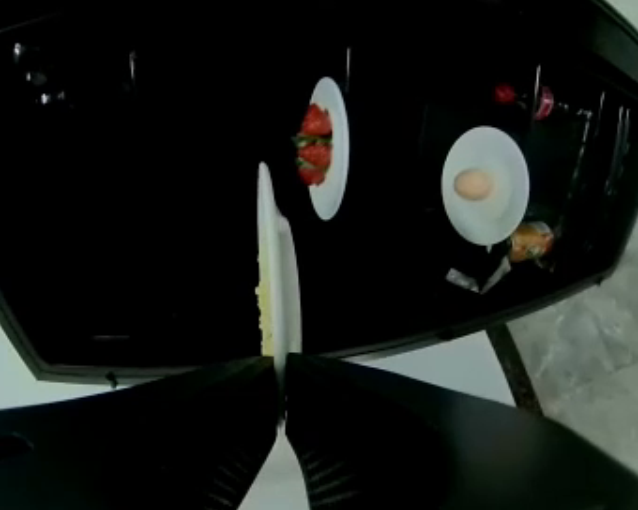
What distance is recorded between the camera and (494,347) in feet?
2.633

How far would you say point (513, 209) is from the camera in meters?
0.310

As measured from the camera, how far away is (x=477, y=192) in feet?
1.130

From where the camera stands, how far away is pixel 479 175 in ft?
1.113

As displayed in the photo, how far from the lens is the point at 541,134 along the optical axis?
0.457 metres

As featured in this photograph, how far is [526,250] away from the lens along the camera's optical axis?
42.1 centimetres

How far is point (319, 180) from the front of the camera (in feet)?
1.057

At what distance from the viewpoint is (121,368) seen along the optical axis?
0.259 meters

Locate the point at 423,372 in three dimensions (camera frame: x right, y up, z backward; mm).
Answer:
(282, -318, -737)

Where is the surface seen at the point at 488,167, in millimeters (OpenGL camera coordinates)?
(223, 107, -333)

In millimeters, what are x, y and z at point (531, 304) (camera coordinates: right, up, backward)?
(341, -86, -407)

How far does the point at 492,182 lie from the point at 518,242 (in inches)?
5.78

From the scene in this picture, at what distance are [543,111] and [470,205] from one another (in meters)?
0.190

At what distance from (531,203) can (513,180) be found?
28.7 cm

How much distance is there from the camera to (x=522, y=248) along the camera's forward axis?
1.371 ft

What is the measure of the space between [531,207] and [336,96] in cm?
50.7
